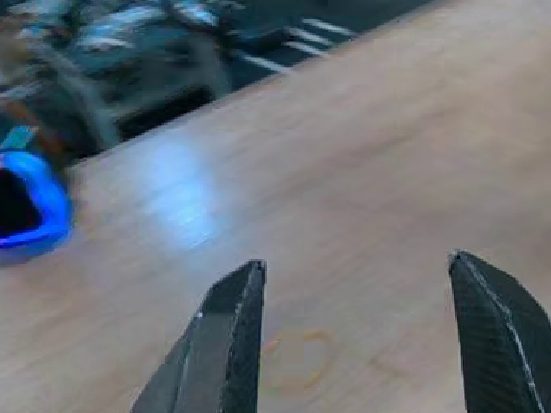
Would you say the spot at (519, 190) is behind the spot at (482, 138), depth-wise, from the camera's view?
no
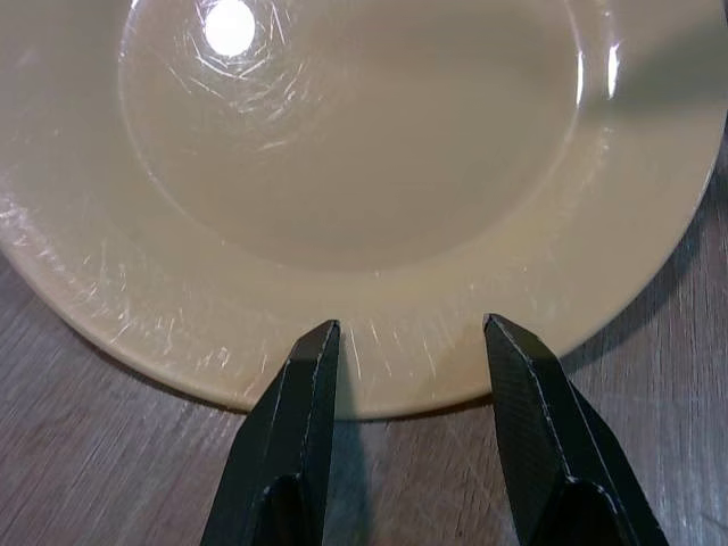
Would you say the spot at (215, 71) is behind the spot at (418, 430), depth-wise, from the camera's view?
yes
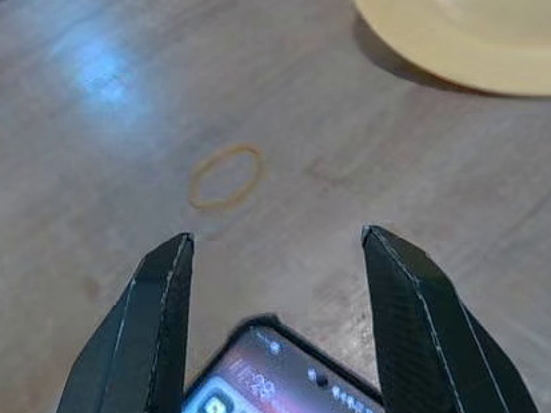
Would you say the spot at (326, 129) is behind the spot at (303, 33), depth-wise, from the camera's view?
no
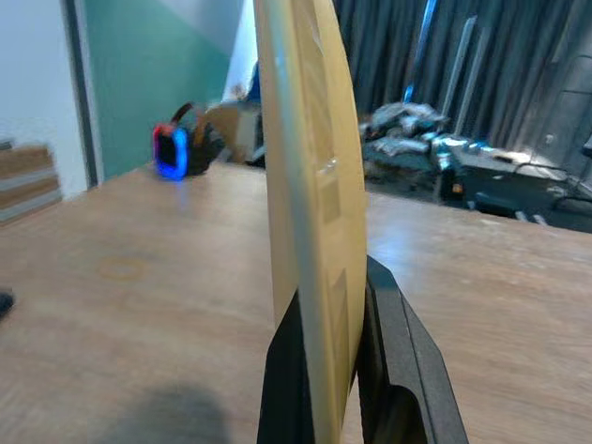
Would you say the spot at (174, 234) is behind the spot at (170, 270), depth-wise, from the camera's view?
yes
